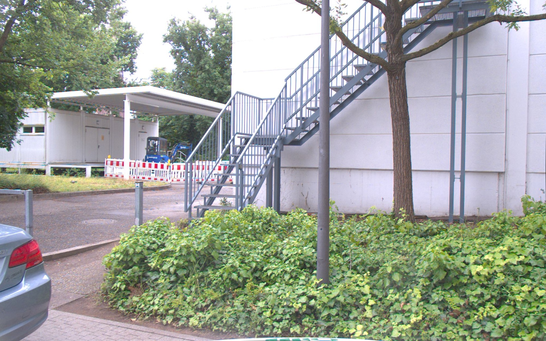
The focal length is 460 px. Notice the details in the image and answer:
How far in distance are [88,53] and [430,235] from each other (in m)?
11.6

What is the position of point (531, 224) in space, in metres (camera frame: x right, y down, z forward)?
(2.50, 0.53, 4.53)

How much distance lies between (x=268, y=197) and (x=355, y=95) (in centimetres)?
294

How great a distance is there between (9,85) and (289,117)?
9946mm

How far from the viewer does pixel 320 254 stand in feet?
15.6

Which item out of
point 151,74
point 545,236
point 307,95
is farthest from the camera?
point 151,74

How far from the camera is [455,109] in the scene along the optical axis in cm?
956

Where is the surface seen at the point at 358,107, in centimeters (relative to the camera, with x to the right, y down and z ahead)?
(184, -132, 1047)

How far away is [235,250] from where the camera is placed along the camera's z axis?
4.90 metres

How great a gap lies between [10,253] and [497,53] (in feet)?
30.5

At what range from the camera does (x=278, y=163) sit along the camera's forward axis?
1046 cm

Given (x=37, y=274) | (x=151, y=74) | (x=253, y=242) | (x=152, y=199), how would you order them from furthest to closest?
(x=151, y=74) > (x=152, y=199) > (x=253, y=242) > (x=37, y=274)

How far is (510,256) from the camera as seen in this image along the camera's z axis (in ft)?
11.7

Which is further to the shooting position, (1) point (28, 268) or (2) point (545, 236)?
(2) point (545, 236)

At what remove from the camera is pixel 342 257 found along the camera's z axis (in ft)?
15.7

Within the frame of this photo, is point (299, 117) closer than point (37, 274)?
No

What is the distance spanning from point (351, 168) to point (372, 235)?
524 cm

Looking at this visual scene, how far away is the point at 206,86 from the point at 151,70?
15390mm

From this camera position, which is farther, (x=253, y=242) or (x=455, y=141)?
(x=455, y=141)

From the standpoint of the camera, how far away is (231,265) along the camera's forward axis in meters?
4.73

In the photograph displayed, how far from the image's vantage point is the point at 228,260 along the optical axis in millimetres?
4757

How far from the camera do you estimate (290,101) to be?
11.1 meters

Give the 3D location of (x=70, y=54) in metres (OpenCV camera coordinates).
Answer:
(-6.22, -3.25, 13.78)
